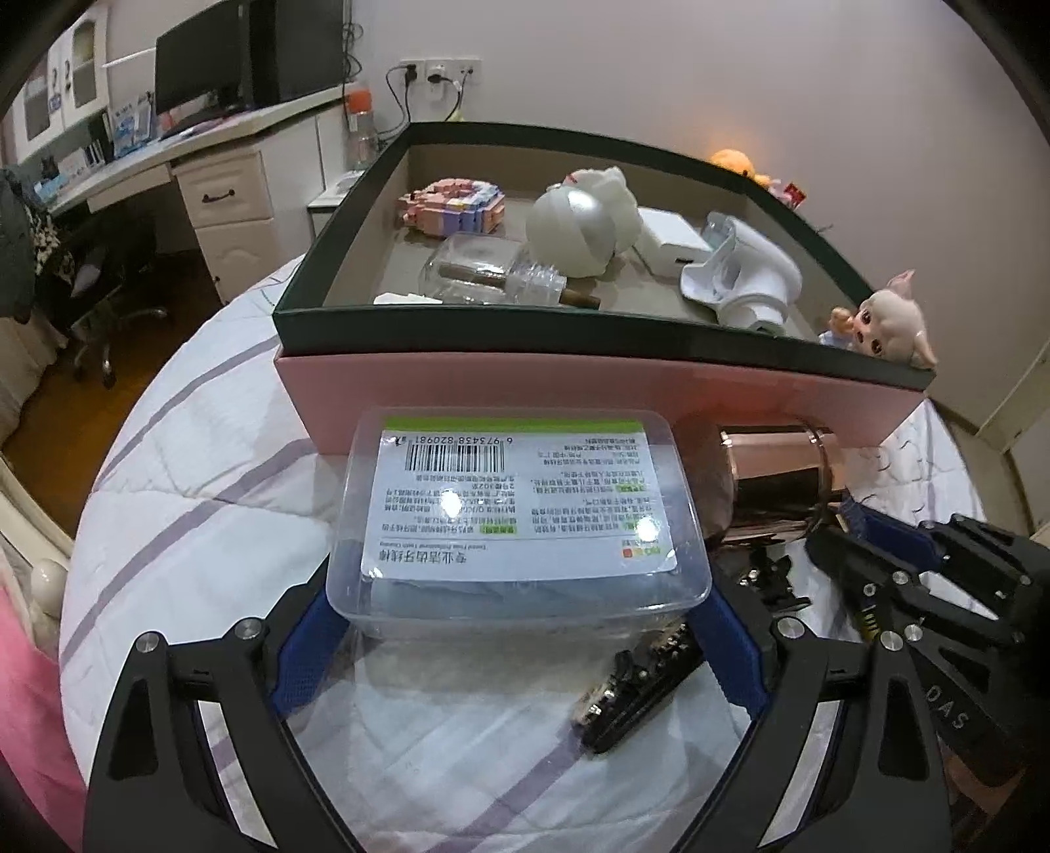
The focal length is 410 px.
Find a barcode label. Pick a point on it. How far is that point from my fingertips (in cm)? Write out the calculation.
Where the fingertips would meet: pixel (514, 537), depth: about 13.1 cm
Barcode label: pixel (424, 457), depth: about 9.7 cm
Ahead = object depth - fingertip depth = 9.7 - 13.1 = -3.4 cm
Right of the fingertips: about -2.2 cm
Down from the fingertips: about -2.8 cm
Straight-line distance = sqrt(ahead^2 + right^2 + down^2) = sqrt((-3.4)^2 + (-2.2)^2 + (-2.8)^2) = 4.9 cm
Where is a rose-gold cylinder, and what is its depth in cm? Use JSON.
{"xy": [760, 484], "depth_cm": 9.5}
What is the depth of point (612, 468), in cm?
9.6
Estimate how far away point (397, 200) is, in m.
0.211
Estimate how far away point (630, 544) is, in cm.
8.7
